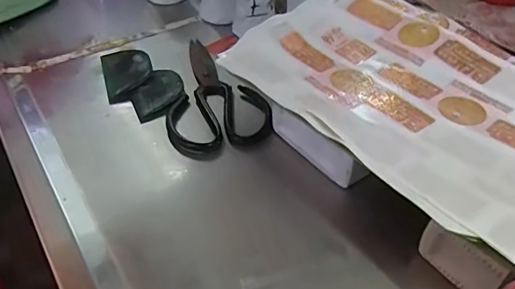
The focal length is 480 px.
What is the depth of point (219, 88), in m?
0.52
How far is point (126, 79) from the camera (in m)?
0.55
